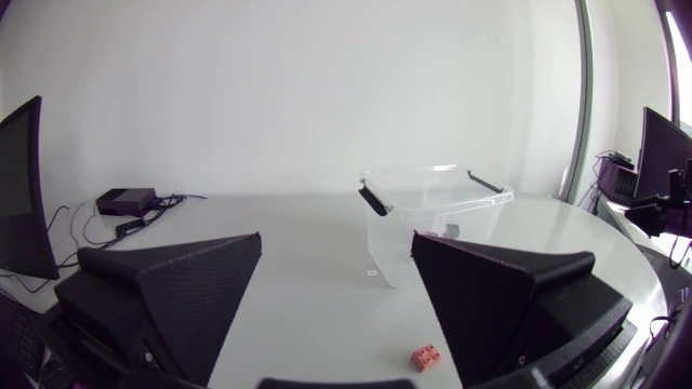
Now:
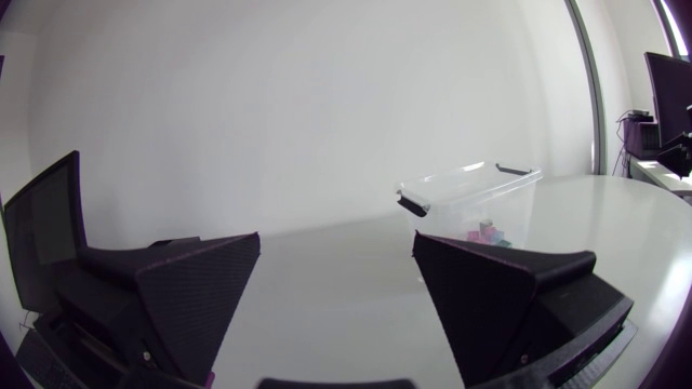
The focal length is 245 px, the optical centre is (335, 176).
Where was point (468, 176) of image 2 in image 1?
[436, 176]
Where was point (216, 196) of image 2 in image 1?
[176, 148]
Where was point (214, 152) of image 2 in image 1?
[180, 102]
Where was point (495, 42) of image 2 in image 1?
[495, 49]
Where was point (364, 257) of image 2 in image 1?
[315, 238]
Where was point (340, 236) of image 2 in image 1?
[294, 209]
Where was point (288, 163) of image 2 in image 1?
[253, 125]
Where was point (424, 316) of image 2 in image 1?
[367, 314]
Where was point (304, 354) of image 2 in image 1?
[243, 337]
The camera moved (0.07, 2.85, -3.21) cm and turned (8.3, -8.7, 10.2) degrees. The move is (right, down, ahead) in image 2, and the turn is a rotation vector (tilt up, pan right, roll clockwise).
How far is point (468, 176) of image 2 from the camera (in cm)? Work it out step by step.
Same point in image 1: (436, 176)
Lens distortion: too large to triangulate
Depth ≈ 52.7 cm
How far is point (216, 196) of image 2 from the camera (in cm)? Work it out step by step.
Same point in image 1: (176, 148)
Lens distortion: too large to triangulate
Depth ≈ 79.6 cm
